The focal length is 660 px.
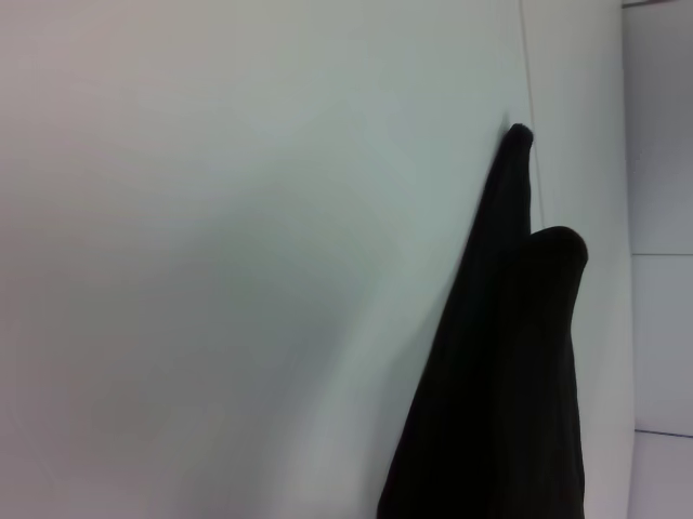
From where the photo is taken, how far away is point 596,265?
2.171ft

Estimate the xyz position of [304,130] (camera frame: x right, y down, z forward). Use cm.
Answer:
(-0.8, -3.2, 15.7)

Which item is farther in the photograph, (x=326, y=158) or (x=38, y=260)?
(x=326, y=158)

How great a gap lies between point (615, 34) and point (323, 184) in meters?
0.74

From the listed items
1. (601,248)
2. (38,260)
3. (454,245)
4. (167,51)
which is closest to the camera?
(38,260)

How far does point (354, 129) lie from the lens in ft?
0.59

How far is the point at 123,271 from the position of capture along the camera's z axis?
107 mm

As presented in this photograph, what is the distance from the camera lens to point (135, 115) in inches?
4.28

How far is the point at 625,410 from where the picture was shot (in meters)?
1.01

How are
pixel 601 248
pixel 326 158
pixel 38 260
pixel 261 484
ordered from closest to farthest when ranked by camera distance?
pixel 38 260
pixel 261 484
pixel 326 158
pixel 601 248

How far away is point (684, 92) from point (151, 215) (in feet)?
3.04

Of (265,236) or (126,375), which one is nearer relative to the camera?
(126,375)

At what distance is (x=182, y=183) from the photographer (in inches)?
4.68

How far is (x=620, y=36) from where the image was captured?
83.8cm

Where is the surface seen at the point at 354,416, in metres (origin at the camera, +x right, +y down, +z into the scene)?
(0.004, 0.043, 0.184)

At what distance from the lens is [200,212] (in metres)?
0.12

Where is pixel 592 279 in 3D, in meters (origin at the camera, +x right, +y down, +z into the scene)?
(0.243, 0.015, 0.638)

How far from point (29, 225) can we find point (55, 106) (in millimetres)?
18

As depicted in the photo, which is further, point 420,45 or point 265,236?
point 420,45

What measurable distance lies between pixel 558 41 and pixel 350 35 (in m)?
0.32

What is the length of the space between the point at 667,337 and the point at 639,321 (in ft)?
0.17

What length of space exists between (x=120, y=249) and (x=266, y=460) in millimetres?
63

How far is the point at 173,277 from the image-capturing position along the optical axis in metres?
0.12
